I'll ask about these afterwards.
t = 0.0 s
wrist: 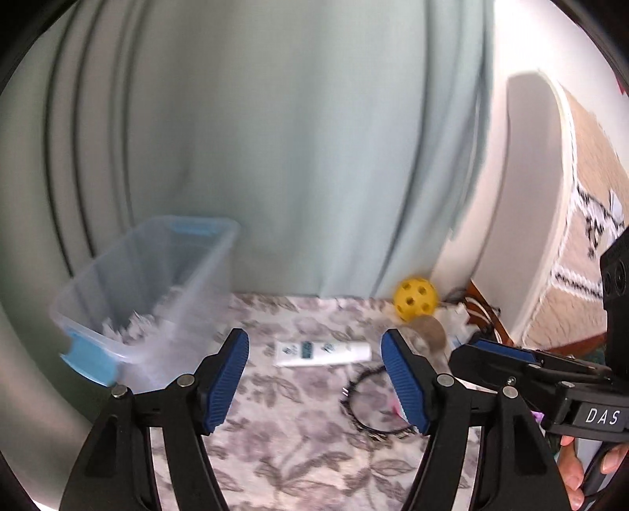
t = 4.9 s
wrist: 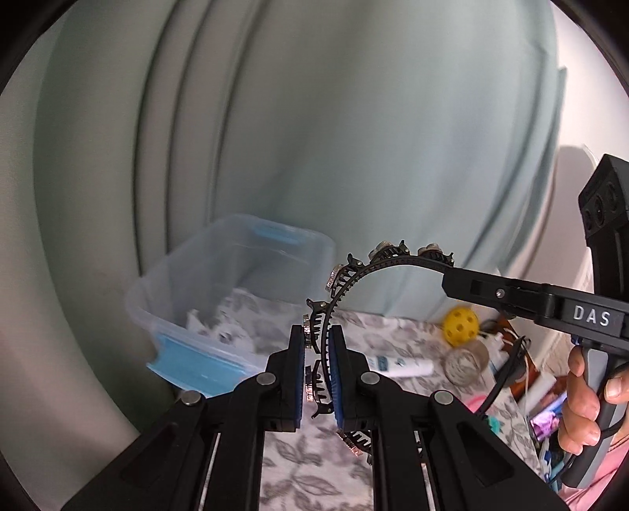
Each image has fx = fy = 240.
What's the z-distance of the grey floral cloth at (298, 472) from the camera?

8.4 in

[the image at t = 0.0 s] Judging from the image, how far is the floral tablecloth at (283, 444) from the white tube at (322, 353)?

6.0 in

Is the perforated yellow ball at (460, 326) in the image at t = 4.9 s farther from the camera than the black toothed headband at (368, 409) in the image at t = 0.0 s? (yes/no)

yes

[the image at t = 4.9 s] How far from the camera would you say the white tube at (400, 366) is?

14.7 in

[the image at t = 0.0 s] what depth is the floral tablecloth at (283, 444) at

9.3 in

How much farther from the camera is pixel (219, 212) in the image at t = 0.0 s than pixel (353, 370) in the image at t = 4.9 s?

12.0 in

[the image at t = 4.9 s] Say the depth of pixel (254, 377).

3.1 in

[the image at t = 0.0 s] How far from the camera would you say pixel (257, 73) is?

9.8 in

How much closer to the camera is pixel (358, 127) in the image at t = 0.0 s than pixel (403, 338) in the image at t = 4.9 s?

7.2 in

